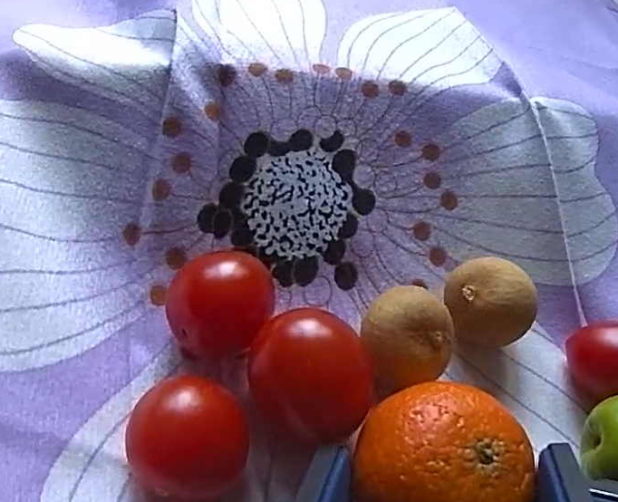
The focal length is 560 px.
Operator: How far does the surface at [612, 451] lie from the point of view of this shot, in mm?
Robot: 121 mm
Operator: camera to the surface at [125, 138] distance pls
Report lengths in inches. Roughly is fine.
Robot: 6 in
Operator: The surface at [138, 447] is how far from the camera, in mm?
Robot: 107 mm
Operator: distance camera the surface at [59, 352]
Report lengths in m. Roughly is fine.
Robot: 0.12 m
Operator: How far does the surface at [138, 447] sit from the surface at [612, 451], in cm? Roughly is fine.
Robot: 12 cm
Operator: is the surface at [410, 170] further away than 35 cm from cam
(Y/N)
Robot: N
